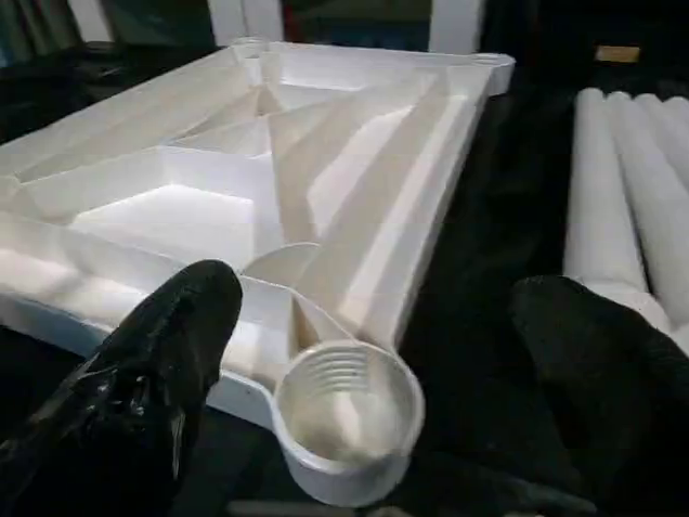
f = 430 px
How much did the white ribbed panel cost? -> The photo can't tell us what the panel cost.
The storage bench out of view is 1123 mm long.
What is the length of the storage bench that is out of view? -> The storage bench is 1123 mm long.
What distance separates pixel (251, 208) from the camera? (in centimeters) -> 35 centimetres.
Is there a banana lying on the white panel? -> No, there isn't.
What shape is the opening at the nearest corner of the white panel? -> The opening is round.
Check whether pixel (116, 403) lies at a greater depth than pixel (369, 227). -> No.
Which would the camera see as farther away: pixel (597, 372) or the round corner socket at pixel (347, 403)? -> The round corner socket at pixel (347, 403).
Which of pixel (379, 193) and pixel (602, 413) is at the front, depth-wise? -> Pixel (602, 413).
